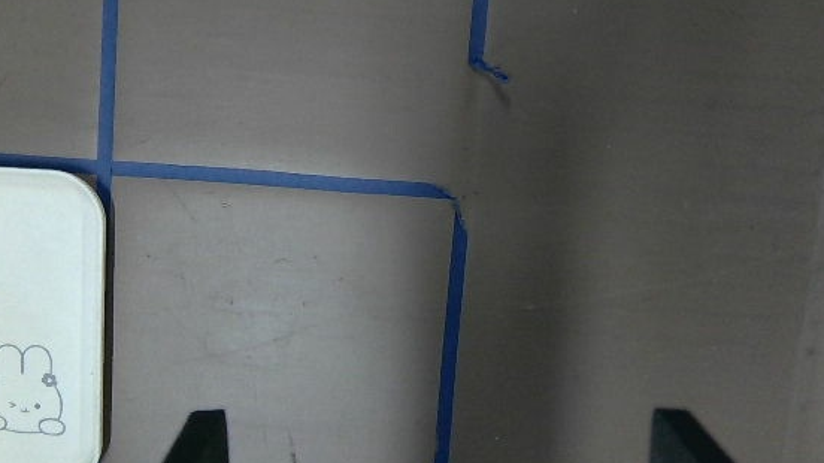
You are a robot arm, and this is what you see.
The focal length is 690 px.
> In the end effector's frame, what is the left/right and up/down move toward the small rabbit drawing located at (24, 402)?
Move the gripper 26.9 centimeters left and 13.5 centimeters down.
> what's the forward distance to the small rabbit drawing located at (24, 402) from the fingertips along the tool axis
About 30.2 centimeters, forward only.
